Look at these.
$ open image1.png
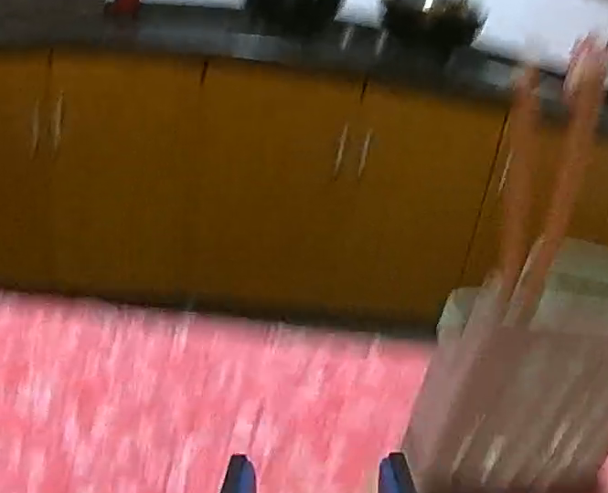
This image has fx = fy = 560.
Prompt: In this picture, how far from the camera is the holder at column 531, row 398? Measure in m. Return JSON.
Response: {"estimate_m": 0.26}

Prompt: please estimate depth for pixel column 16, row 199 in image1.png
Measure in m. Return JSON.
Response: {"estimate_m": 1.36}

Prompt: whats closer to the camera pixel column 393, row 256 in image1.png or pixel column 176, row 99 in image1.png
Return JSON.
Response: {"estimate": "pixel column 176, row 99 in image1.png"}

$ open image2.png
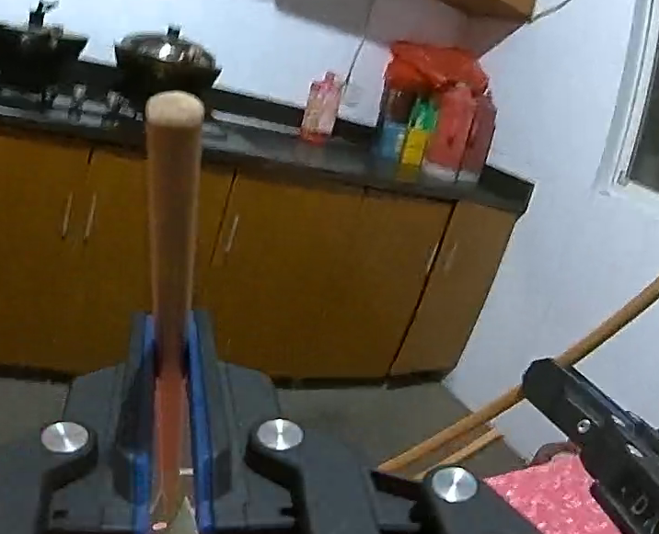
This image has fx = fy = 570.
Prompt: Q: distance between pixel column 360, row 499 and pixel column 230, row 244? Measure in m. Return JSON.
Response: {"estimate_m": 1.48}

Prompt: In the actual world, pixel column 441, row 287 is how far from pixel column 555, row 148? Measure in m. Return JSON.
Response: {"estimate_m": 0.67}

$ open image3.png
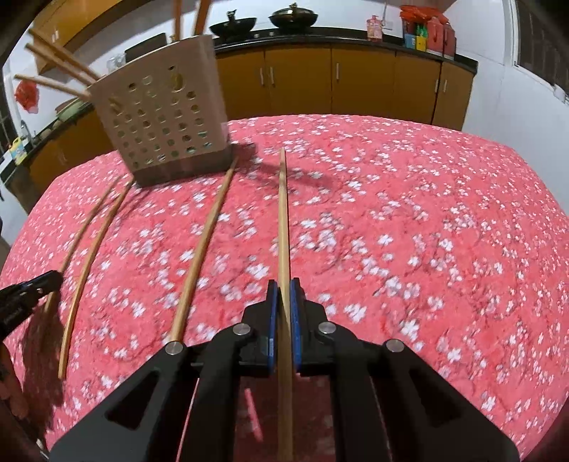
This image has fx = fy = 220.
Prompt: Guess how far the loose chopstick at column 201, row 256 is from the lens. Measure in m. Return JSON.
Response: {"estimate_m": 0.15}

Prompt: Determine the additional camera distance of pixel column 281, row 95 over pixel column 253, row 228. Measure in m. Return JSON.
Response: {"estimate_m": 0.96}

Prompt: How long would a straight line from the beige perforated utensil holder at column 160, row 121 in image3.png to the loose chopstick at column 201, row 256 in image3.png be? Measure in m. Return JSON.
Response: {"estimate_m": 0.14}

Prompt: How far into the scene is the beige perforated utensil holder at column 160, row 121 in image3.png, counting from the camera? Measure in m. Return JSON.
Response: {"estimate_m": 0.17}

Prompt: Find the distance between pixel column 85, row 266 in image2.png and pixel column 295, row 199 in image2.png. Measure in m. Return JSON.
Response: {"estimate_m": 0.60}

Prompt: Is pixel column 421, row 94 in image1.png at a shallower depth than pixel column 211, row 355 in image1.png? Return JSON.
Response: {"estimate": false}

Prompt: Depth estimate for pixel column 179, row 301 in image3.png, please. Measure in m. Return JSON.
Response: {"estimate_m": 0.13}

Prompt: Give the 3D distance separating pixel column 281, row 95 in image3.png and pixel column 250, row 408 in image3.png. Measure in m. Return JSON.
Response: {"estimate_m": 1.38}

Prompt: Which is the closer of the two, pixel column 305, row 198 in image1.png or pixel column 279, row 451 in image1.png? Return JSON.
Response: {"estimate": "pixel column 279, row 451 in image1.png"}

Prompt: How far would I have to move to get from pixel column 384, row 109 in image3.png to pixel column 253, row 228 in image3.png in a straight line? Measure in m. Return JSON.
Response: {"estimate_m": 1.48}

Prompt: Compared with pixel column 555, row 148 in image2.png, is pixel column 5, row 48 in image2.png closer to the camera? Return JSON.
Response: {"estimate": true}

